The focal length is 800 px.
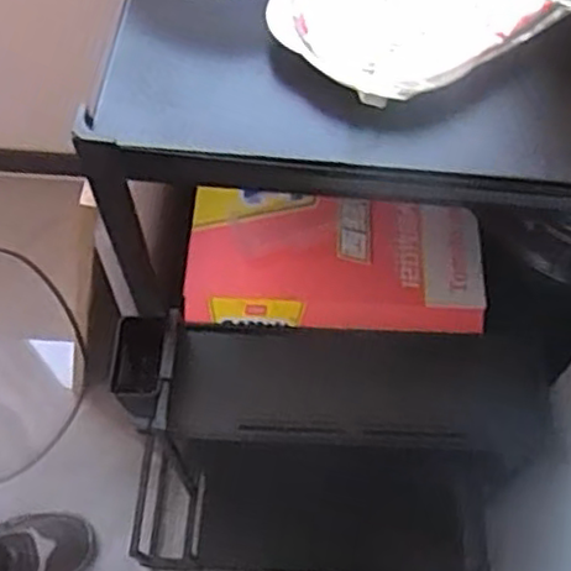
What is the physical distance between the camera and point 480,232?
95.5 centimetres

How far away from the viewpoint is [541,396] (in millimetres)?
852

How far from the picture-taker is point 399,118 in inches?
27.19

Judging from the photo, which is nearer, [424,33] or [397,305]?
[424,33]

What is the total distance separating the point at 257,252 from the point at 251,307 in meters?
0.071

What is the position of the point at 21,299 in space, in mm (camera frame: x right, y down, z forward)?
(-486, 21, 1505)

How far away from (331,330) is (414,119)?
30.6 centimetres

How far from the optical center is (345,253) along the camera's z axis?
0.965m

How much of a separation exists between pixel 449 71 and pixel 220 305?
0.404 m

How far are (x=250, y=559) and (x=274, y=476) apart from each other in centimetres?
16.0

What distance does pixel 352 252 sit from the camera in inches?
38.02

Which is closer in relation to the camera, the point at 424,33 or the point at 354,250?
the point at 424,33

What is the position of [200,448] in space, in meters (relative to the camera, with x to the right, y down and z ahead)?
(-0.109, 0.205, 1.079)

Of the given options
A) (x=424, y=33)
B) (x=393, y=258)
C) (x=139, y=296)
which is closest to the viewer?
(x=424, y=33)

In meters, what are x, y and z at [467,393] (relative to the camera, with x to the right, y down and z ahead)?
(0.195, 0.112, 0.870)

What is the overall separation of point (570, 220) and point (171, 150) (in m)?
0.501

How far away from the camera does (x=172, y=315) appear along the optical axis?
885 millimetres

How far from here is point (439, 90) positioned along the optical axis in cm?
67.5

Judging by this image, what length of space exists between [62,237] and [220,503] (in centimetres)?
66.6

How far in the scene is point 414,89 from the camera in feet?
2.114

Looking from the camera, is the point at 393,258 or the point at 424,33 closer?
the point at 424,33

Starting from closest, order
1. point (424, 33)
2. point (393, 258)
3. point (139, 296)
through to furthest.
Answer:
point (424, 33) < point (139, 296) < point (393, 258)

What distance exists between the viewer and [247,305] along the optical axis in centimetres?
93.1
